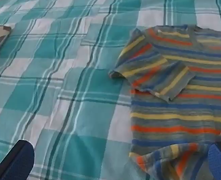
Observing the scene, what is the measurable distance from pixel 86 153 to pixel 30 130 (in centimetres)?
12.9

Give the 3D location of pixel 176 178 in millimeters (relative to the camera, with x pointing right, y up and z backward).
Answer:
(97, -134, -283)

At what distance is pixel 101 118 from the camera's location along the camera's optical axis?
0.386 metres

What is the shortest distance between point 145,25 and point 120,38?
8.5 cm

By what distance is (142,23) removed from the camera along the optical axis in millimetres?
560

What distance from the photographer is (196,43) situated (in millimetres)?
476

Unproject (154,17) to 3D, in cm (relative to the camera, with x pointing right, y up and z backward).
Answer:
(12.7, 20.8, -56.7)

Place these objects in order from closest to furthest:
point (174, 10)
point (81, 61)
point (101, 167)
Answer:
point (101, 167)
point (81, 61)
point (174, 10)

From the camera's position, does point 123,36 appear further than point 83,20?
No

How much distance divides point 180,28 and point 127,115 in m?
0.290

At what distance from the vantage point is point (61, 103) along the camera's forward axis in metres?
0.427

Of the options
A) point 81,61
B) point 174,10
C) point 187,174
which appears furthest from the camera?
point 174,10

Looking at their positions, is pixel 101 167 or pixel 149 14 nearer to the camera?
pixel 101 167

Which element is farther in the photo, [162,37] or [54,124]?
[162,37]

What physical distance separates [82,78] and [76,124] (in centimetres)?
11.4

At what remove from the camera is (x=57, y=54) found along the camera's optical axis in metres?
0.529

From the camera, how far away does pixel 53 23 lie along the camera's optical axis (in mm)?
620

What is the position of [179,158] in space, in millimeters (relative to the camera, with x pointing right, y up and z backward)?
(102, -103, -287)

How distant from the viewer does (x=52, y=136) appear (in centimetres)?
37.9

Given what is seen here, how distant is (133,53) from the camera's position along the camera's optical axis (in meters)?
0.459

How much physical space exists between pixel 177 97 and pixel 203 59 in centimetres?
13.3

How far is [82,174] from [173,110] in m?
0.198

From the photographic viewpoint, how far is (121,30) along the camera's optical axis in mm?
552
